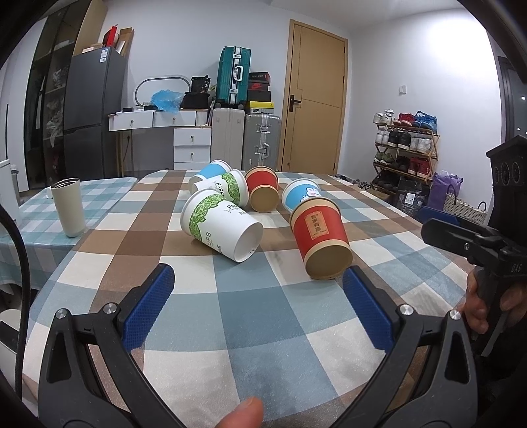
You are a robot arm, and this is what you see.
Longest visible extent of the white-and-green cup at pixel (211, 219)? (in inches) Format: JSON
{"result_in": 4.4}

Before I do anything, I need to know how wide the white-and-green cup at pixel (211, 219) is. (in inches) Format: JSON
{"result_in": 2.5}

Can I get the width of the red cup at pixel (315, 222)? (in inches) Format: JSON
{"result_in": 2.4}

